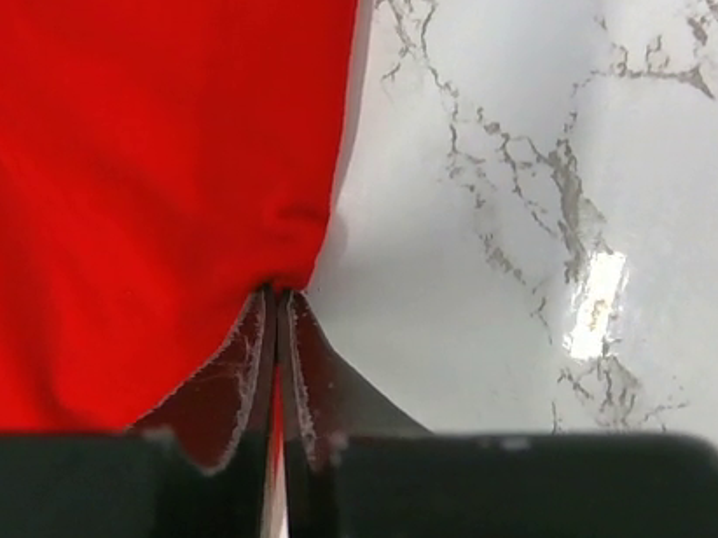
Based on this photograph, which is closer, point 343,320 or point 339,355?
point 339,355

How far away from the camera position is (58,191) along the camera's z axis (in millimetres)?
151

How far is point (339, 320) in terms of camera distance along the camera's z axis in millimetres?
153

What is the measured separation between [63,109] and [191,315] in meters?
0.055

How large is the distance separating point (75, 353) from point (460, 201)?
0.323 feet

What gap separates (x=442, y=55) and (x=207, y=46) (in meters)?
0.048

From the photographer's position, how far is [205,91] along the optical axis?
0.460ft

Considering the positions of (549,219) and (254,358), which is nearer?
(254,358)

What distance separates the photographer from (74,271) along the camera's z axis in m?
0.157

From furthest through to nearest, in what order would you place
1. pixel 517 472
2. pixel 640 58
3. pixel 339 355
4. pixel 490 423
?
pixel 490 423
pixel 640 58
pixel 339 355
pixel 517 472

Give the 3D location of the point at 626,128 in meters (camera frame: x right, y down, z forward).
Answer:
(0.050, -0.026, 0.131)

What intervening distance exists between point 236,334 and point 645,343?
80 mm

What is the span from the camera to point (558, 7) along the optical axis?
12.8cm

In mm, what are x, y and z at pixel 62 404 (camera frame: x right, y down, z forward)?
(-74, 34, 167)

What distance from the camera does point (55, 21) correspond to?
0.464 feet

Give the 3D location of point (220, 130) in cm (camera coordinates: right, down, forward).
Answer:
(-3.0, -3.0, 14.2)

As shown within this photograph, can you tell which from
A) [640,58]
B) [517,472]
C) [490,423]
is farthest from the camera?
[490,423]

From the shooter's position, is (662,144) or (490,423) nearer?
(662,144)

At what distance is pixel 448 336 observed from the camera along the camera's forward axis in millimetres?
148

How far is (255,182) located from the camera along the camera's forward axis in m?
0.145

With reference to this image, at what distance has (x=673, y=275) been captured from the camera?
0.136 m

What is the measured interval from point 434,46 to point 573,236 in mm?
46
